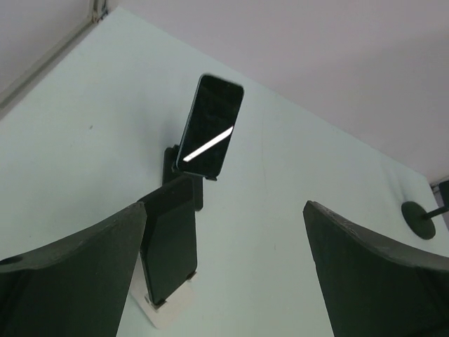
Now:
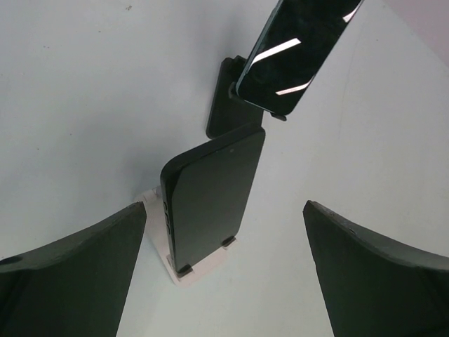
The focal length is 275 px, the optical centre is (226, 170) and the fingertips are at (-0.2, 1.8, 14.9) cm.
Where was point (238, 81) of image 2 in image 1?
[177, 158]
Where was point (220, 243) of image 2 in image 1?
[185, 277]
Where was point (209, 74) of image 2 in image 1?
[156, 160]
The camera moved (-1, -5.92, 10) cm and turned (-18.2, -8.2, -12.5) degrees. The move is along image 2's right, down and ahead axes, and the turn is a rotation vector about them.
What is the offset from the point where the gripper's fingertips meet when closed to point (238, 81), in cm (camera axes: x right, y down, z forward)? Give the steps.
Match in image 1: (177, 158)
Lens distortion: small
With the camera's turn undone = (177, 158) rotated by (18.2, 8.2, 12.5) degrees = (229, 61)
Disparity in y = 61 − 81 = -20 px
Pixels from centre = 61 − 170 = -109 px
Depth = (focal length × move down − pixels from centre × move ahead) / disparity = (275 × (-5.92) − (-109) × 10) / (-20) = (-1628 − (-1090)) / (-20) = -538 / (-20) = 26.9 cm
Right of the camera = (x − centre x) × depth / focal length = (238 − 226) × 26.9 / 275 = 1.2 cm
Down from the camera = (y − centre y) × depth / focal length = (81 − 170) × 26.9 / 275 = -8.7 cm
Offset = (right, down, depth) − fingertips = (1.2, -8.7, 26.9) − (-0.2, 1.8, 14.9) = (1.4, -10.5, 12.0) cm
Would the fingertips close on that exact spot? no
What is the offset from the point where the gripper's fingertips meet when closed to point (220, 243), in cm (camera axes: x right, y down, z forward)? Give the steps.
Match in image 1: (185, 277)
Lens distortion: small
With the camera's turn undone = (185, 277) rotated by (18.2, 8.2, 12.5) degrees = (215, 178)
Disparity in y = 178 − 243 = -65 px
Pixels from centre = 178 − 170 = 8 px
Depth = (focal length × move down − pixels from centre × move ahead) / disparity = (275 × (-5.92) − 8 × 10) / (-65) = (-1628 − 80) / (-65) = -1708 / (-65) = 26.3 cm
Right of the camera = (x − centre x) × depth / focal length = (220 − 226) × 26.3 / 275 = -0.6 cm
Down from the camera = (y − centre y) × depth / focal length = (243 − 170) × 26.3 / 275 = 7.0 cm
Offset = (right, down, depth) − fingertips = (-0.6, 7.0, 26.3) − (-0.2, 1.8, 14.9) = (-0.4, 5.2, 11.4) cm
Would the fingertips close on that exact spot? no
